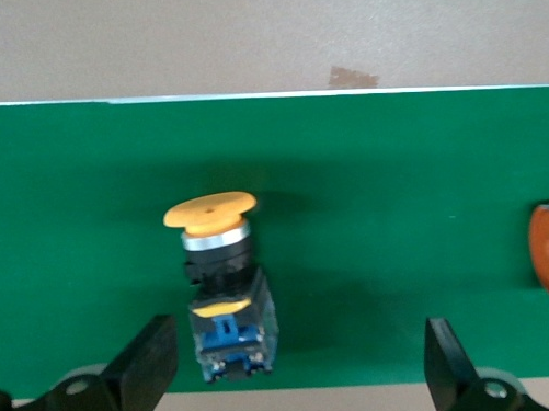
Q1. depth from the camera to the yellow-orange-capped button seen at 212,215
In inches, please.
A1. 7.1 in

